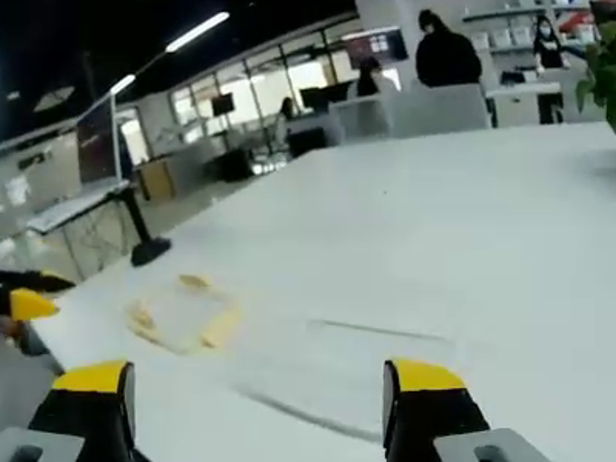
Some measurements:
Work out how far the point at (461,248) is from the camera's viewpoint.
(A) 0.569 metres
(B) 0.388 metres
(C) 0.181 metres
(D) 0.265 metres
B
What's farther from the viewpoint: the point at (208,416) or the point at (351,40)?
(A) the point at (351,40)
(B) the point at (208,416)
A
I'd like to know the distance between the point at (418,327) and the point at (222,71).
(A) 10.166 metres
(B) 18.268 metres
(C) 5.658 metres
C
